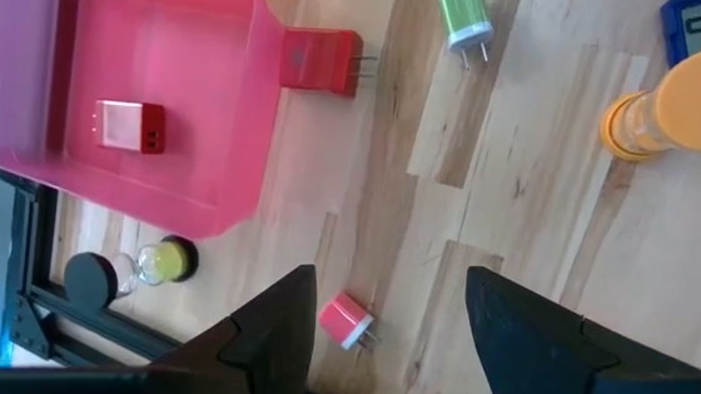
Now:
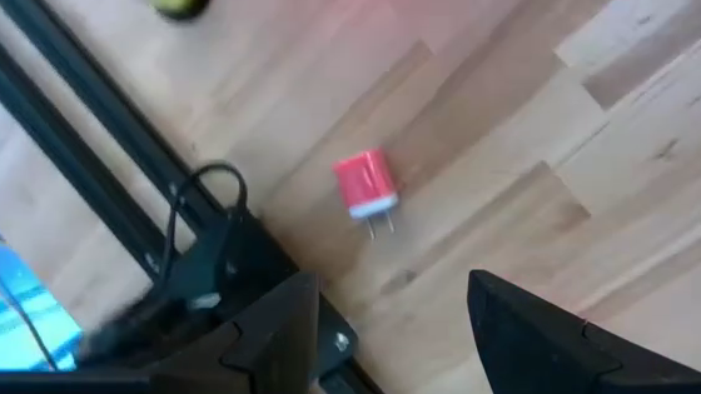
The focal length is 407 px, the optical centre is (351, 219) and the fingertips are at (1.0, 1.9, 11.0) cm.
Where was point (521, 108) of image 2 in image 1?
[411, 215]
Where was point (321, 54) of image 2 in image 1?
[275, 252]
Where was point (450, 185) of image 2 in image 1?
[402, 287]
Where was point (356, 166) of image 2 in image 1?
[331, 312]
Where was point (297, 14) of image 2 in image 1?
[249, 238]
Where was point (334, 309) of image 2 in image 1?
out of view
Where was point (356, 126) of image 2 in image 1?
[321, 283]
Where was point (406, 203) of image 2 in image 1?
[381, 315]
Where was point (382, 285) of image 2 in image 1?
[403, 382]
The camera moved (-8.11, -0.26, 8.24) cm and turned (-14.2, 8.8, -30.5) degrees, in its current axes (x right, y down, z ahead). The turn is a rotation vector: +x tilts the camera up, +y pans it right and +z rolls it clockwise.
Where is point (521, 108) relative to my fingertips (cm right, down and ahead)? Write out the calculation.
Match in image 1: (411, 215)
Lens distortion: small
Without the rotation = (411, 215) rotated by (14.2, -8.8, 30.5) degrees = (372, 133)
Shift in x = 372 - 521 = -149 px
Pixels from centre = 372 - 351 = 21 px
Depth = (focal length × move right - pixels from centre × move ahead) / shift = (407 × (-8.11) - 21 × 8.24) / (-149) = (-3300.77 - 173.04) / (-149) = -3473.81 / (-149) = 23.3 cm
Right of the camera ≈ 9.8 cm
Down from the camera ≈ -6.5 cm
From the fingertips = (right, down, depth) - fingertips = (9.8, -6.5, 23.3) - (1.0, 1.9, 11.0) = (8.8, -8.4, 12.3) cm
If I closed now, would that point be between the fingertips? no
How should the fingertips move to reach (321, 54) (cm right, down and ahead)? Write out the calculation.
Match in image 1: (275, 252)
Lens distortion: small
Without the rotation = (275, 252) rotated by (14.2, -8.8, 30.5) degrees = (229, 91)
Shift in x = 229 - 321 = -92 px
Pixels from centre = 229 - 351 = -122 px
Depth = (focal length × move right - pixels from centre × move ahead) / shift = (407 × (-8.11) - (-122) × 8.24) / (-92) = (-3300.77 - (-1005.28)) / (-92) = -2295.49 / (-92) = 25.0 cm
Right of the camera = (x - centre x) × depth / focal length = (321 - 351) × 25.0 / 407 = -1.8 cm
Down from the camera = (y - centre y) × depth / focal length = (54 - 219) × 25.0 / 407 = -10.1 cm
From the fingertips = (right, down, depth) - fingertips = (-1.8, -10.1, 25.0) - (1.0, 1.9, 11.0) = (-2.8, -12.0, 14.0) cm
If I closed now, would that point be between the fingertips? no
